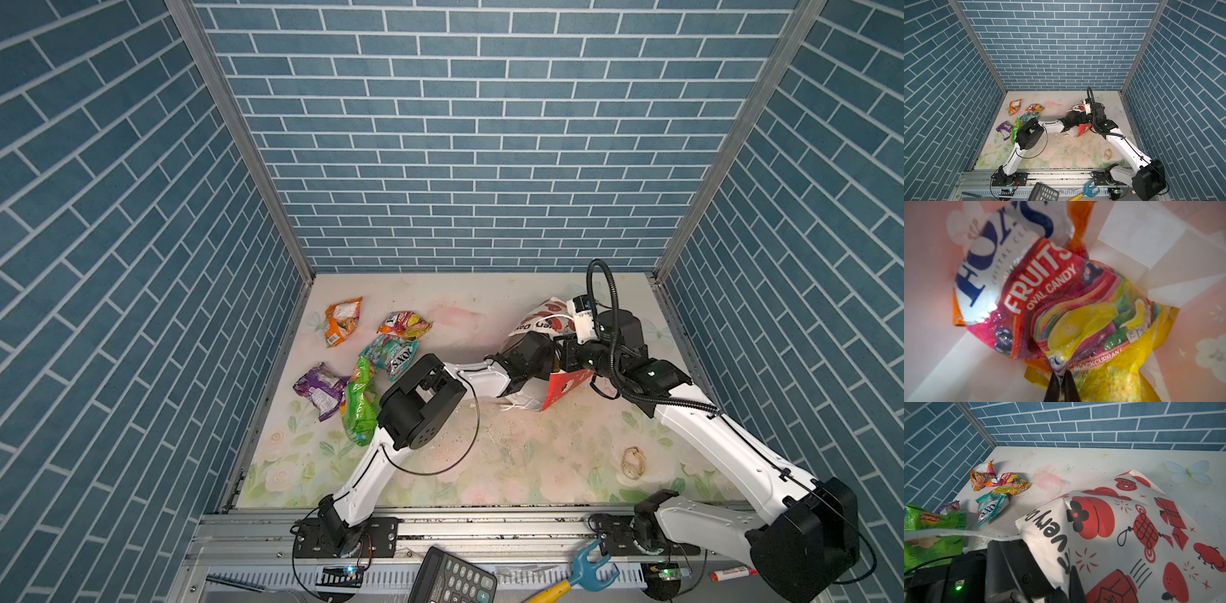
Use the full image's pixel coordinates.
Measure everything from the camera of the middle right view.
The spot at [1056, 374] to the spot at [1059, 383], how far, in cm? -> About 0.5 cm
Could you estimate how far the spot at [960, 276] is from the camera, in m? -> About 0.062 m
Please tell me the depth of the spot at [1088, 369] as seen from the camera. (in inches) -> About 3.8 in
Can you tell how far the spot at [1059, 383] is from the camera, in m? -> About 0.078 m
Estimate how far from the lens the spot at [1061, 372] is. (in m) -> About 0.081 m
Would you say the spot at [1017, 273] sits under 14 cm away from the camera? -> Yep
